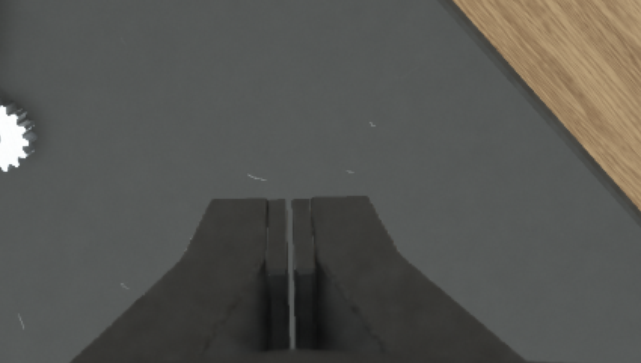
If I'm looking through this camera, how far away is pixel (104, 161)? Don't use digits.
thirty-five centimetres

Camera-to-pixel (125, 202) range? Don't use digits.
thirty-six centimetres

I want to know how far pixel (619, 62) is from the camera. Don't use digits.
one hundred twelve centimetres

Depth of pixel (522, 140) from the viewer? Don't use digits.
thirty-two centimetres

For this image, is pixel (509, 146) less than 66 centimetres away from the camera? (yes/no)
yes

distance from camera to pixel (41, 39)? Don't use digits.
thirty-three centimetres

